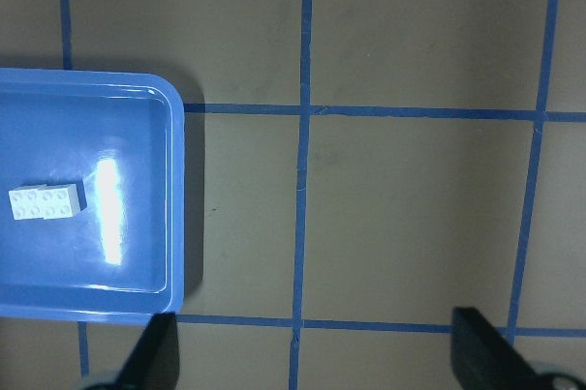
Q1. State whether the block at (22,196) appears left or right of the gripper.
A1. Left

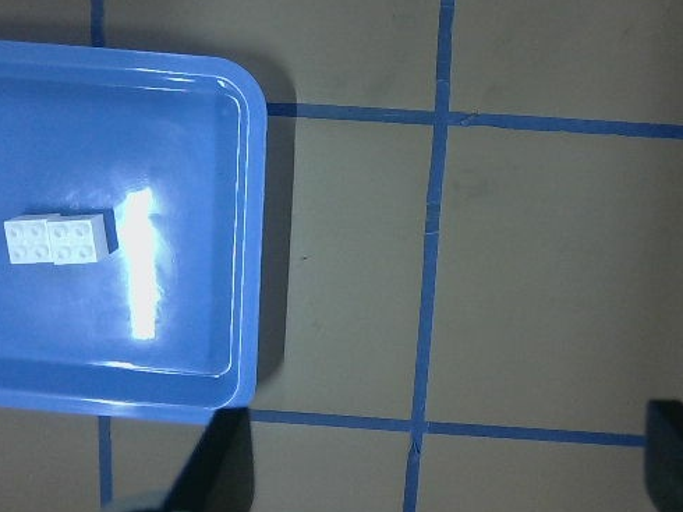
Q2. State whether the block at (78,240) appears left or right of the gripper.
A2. Left

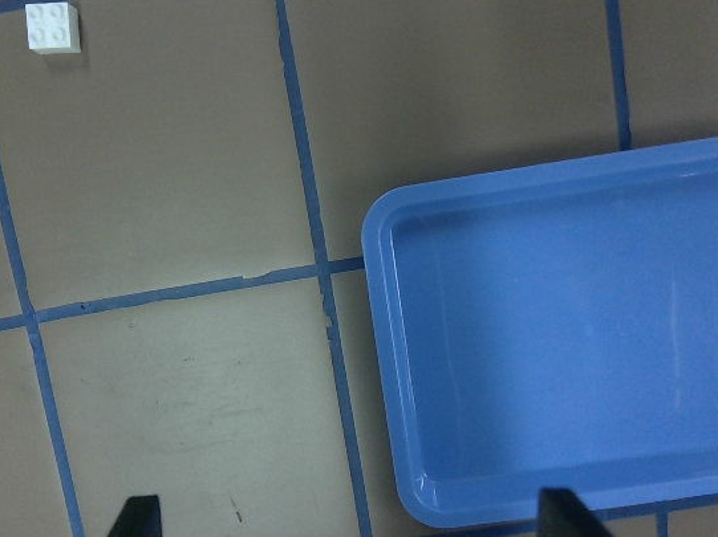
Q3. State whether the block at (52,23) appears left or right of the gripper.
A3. Left

